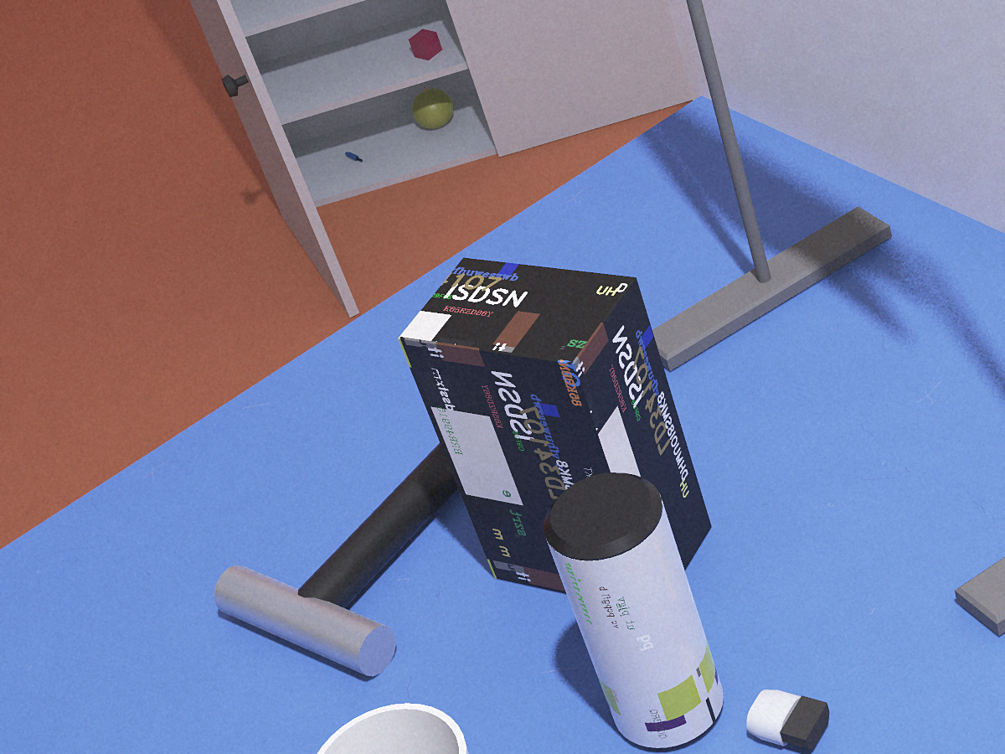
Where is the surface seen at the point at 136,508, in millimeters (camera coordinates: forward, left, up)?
(1178, 217, -78)

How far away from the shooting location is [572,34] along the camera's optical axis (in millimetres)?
2698

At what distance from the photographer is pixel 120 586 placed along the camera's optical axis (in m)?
1.126

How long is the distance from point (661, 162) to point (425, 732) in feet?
1.831

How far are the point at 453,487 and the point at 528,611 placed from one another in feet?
0.341

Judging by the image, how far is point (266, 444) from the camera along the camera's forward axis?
118.9 cm

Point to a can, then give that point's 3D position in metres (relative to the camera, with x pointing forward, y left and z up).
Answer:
(635, 608), at (0.861, -0.058, -0.100)

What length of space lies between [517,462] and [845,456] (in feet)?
0.618

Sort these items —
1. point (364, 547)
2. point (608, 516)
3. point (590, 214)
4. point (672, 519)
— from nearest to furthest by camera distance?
1. point (608, 516)
2. point (672, 519)
3. point (364, 547)
4. point (590, 214)

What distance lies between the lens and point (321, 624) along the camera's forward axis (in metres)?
1.017

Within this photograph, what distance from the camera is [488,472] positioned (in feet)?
3.217

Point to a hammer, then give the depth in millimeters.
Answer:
(342, 578), 1045 millimeters

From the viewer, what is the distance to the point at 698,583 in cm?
99.9

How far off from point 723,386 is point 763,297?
0.066 m

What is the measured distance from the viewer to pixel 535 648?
0.997 metres

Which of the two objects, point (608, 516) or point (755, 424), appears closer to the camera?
point (608, 516)

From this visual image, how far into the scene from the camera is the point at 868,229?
1.164m

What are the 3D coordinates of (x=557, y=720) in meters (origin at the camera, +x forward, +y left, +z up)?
(0.956, -0.026, -0.165)

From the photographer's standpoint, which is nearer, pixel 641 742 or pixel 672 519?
pixel 641 742
